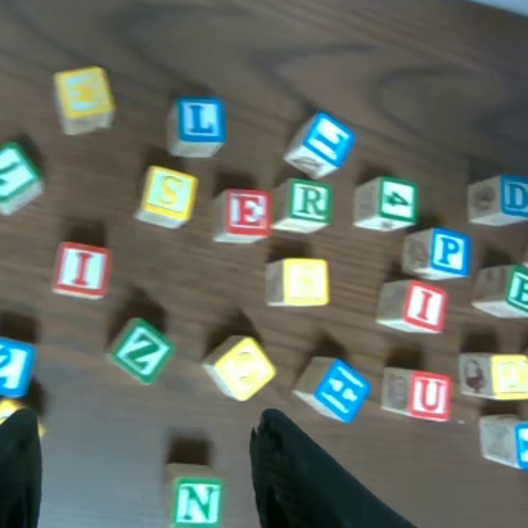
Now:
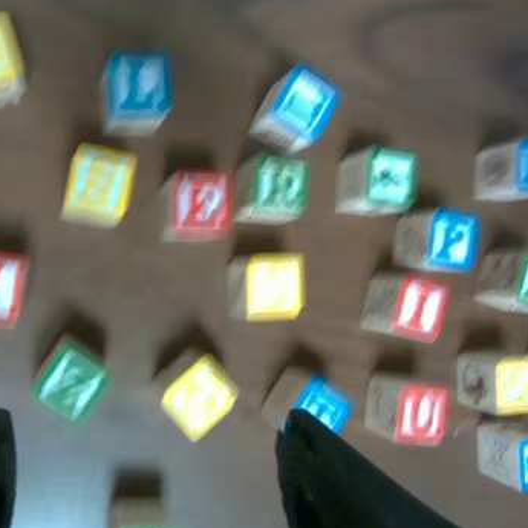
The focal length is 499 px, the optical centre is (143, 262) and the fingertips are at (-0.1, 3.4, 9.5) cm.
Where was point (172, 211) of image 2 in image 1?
[225, 216]
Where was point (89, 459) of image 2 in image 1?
[151, 420]
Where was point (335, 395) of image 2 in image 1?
[355, 379]
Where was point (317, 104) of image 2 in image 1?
[337, 141]
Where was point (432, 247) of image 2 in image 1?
[434, 254]
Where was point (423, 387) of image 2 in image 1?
[430, 374]
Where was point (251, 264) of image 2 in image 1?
[286, 262]
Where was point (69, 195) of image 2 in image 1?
[145, 199]
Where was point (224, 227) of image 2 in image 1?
[266, 231]
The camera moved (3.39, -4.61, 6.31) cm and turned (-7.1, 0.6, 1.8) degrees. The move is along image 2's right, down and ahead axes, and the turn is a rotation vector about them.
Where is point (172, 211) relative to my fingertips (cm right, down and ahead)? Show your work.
In image 1: (225, 216)
Lens distortion: small
With the camera's turn undone = (225, 216) rotated by (7.1, -0.6, -1.8) degrees = (219, 150)
Disparity in y = 150 - 211 = -61 px
Pixels from centre = 150 - 262 = -112 px
Depth = (focal length * move down - pixels from centre * move ahead) / disparity = (499 * (-4.61) - (-112) * 6.31) / (-61) = (-2300.39 - (-706.72)) / (-61) = -1593.67 / (-61) = 26.1 cm
Right of the camera = (x - centre x) * depth / focal length = (172 - 143) * 26.1 / 499 = 1.5 cm
Down from the camera = (y - centre y) * depth / focal length = (211 - 262) * 26.1 / 499 = -2.7 cm
From the fingertips = (right, down, depth) - fingertips = (1.5, -2.7, 26.1) - (-0.1, 3.4, 9.5) = (1.6, -6.1, 16.6) cm
Between the fingers? no
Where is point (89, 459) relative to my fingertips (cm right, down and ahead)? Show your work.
In image 1: (151, 420)
Lens distortion: small
With the camera's turn undone = (151, 420) rotated by (7.1, -0.6, -1.8) degrees = (149, 354)
Disparity in y = 354 - 459 = -105 px
Pixels from centre = 354 - 262 = 92 px
Depth = (focal length * move down - pixels from centre * move ahead) / disparity = (499 * (-4.61) - 92 * 6.31) / (-105) = (-2300.39 - 580.52) / (-105) = -2880.91 / (-105) = 27.4 cm
Right of the camera = (x - centre x) * depth / focal length = (89 - 143) * 27.4 / 499 = -3.0 cm
Down from the camera = (y - centre y) * depth / focal length = (459 - 262) * 27.4 / 499 = 10.8 cm
From the fingertips = (right, down, depth) - fingertips = (-3.0, 10.8, 27.4) - (-0.1, 3.4, 9.5) = (-2.9, 7.4, 17.9) cm
Between the fingers? no
